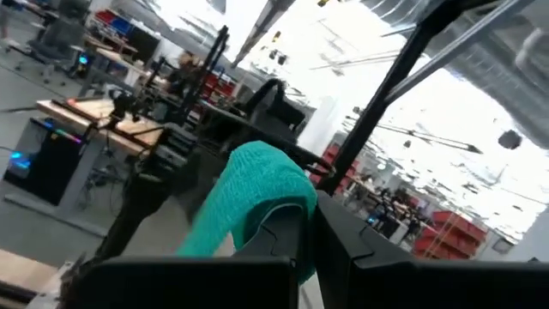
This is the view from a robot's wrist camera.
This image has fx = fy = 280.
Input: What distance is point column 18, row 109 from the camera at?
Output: roughly 109.8 in
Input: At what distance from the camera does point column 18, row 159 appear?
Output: roughly 75.0 in
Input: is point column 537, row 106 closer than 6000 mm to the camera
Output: yep
